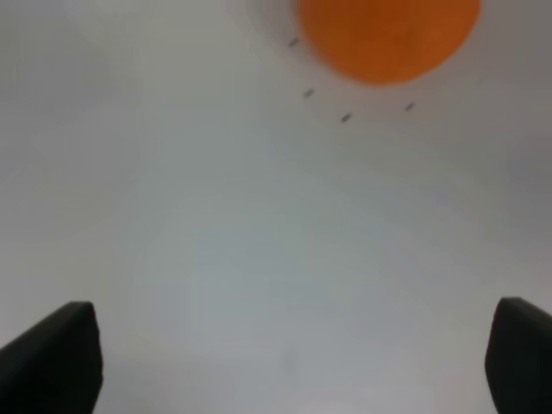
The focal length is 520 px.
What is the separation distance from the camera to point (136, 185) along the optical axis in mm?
273

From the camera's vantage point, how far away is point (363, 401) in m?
0.283

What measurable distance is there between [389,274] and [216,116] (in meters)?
0.124

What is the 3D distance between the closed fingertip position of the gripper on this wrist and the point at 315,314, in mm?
158

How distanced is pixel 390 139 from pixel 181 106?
0.110m

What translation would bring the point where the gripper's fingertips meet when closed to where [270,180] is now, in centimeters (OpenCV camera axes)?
(-0.9, -4.5, 15.0)

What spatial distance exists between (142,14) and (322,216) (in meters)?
0.138

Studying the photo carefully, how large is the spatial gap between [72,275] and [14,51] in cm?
11.8

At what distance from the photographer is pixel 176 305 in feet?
0.909

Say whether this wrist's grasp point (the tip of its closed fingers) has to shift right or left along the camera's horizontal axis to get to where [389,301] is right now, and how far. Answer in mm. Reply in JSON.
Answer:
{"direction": "right", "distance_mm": 54}

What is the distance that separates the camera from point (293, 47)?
270 mm

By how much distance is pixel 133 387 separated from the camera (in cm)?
27.9

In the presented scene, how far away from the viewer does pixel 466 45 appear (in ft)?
0.888

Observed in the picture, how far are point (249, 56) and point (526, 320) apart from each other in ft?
0.664

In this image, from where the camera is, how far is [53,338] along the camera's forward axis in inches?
3.99

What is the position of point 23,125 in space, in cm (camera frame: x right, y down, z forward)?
(-13.1, -4.3, 27.0)

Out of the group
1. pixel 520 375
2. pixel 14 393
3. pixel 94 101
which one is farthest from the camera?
pixel 94 101

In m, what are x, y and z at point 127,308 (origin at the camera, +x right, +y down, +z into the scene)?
(-0.081, 0.052, 0.276)

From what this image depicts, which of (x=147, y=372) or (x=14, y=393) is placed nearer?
(x=14, y=393)

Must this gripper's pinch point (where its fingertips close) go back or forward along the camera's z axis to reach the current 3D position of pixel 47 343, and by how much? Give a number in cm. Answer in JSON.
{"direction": "back", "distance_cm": 2.5}

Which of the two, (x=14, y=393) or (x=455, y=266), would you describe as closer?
(x=14, y=393)

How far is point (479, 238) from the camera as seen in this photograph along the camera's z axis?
27.8cm

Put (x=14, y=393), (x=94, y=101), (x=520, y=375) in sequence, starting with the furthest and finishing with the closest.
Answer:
(x=94, y=101)
(x=520, y=375)
(x=14, y=393)

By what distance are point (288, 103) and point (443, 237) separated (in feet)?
0.354

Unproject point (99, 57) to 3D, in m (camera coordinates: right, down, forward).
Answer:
(-0.092, -0.077, 0.269)

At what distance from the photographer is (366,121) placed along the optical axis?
10.73 inches
